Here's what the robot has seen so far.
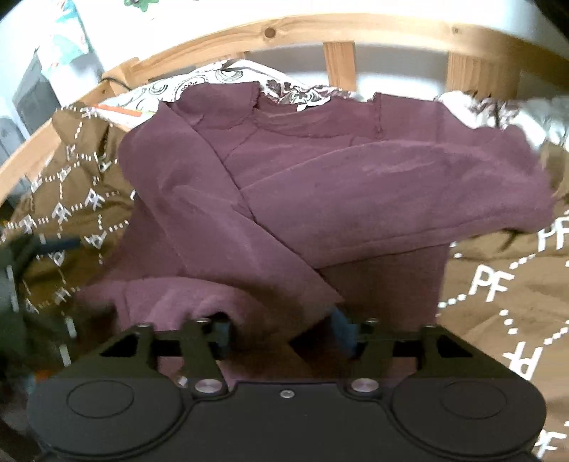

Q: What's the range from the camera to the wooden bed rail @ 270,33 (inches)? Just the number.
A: 12.9
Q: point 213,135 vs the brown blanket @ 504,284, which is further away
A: point 213,135
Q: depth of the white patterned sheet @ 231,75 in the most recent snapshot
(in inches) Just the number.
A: 15.1
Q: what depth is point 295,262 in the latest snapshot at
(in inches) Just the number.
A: 8.3
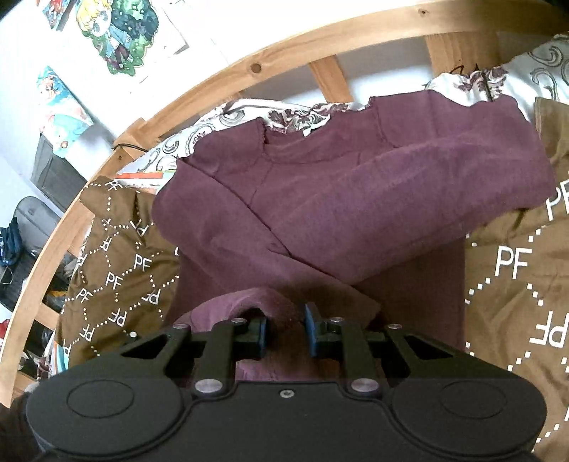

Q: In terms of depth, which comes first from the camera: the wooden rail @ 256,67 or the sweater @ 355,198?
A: sweater
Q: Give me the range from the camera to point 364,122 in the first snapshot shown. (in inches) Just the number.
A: 12.1
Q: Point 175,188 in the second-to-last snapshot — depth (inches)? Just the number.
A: 10.8
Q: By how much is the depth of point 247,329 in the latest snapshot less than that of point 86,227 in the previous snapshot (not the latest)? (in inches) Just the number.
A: 8.2
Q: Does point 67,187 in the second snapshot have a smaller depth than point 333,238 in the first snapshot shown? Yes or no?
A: No
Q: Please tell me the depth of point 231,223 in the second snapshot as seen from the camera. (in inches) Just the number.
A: 12.4
